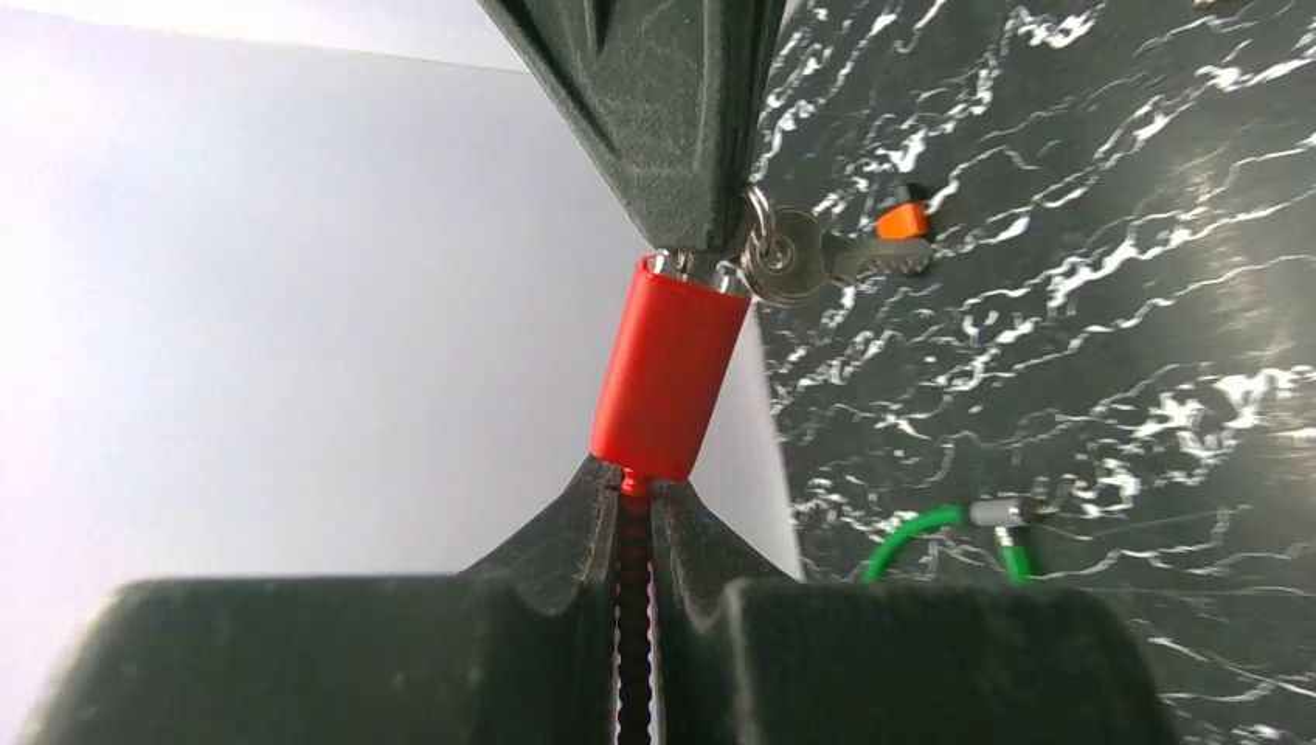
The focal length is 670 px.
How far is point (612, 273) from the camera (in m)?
0.799
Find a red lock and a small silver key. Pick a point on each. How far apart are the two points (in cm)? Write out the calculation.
Red lock: pixel (683, 318), depth ≈ 10.1 cm
Small silver key: pixel (796, 256), depth ≈ 11.7 cm
Gap across the image ≈ 2.4 cm
Depth gap = 11.7 - 10.1 = 1.6 cm
Total distance = √(gap across the image² + depth gap²) = √(2.4² + 1.6²) = 2.9 cm
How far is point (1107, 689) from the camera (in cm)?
3.1
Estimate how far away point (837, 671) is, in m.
0.031
